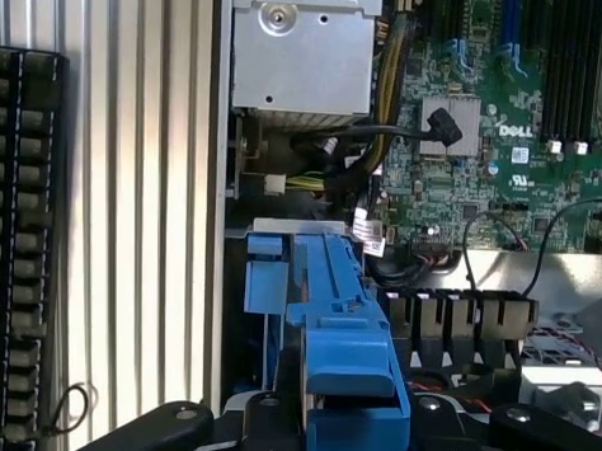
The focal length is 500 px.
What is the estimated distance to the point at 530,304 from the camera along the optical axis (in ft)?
1.06

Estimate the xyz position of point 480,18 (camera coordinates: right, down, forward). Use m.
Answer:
(0.134, -0.154, 0.372)

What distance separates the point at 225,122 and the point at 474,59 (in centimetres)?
23.9

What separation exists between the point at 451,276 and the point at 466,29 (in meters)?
0.19

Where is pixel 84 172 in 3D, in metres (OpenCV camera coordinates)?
(-0.170, -0.042, 0.390)

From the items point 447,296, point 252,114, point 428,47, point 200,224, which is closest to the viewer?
point 252,114

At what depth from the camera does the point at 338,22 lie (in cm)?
22.3

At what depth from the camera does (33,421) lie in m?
0.38

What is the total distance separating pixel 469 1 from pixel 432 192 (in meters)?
0.14

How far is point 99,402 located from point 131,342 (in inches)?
2.33

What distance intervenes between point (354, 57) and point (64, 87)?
250mm

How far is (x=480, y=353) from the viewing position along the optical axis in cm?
32.4

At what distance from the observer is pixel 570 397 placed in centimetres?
27.8

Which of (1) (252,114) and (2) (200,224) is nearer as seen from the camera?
(1) (252,114)

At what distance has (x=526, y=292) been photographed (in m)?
0.38

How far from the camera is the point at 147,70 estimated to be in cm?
38.2

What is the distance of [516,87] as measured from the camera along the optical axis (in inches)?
14.99

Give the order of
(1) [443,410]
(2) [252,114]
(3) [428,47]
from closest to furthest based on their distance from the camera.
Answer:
(1) [443,410]
(2) [252,114]
(3) [428,47]

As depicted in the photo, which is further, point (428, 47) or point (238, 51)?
point (428, 47)

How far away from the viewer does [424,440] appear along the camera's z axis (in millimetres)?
93

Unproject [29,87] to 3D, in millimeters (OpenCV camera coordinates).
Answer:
(-193, -99, 352)

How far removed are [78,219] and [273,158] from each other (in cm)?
16.5

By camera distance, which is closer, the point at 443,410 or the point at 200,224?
the point at 443,410
